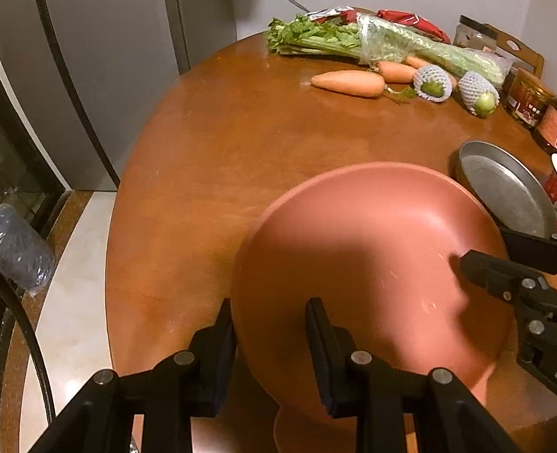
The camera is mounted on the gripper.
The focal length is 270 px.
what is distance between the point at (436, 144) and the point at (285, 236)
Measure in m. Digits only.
0.223
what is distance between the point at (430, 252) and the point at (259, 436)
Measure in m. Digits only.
0.144
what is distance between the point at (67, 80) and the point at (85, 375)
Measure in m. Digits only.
1.103
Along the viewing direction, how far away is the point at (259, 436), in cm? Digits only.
10.7
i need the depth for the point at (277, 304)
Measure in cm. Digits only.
12.4
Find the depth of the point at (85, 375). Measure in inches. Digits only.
27.8
